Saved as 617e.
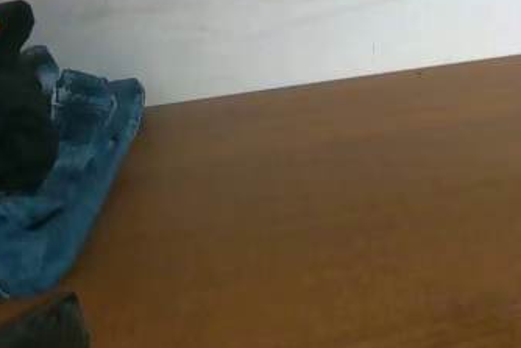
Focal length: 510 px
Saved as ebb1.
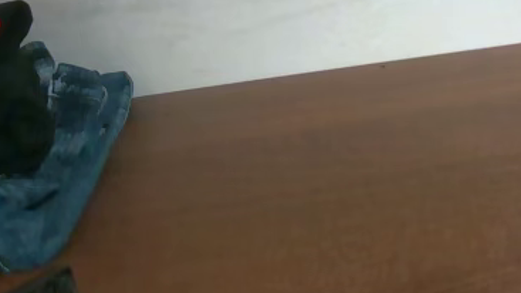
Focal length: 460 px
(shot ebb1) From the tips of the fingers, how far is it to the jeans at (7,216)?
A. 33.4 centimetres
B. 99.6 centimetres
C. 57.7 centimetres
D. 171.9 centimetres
A
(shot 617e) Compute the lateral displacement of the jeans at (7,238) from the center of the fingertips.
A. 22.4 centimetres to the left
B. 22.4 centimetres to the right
A
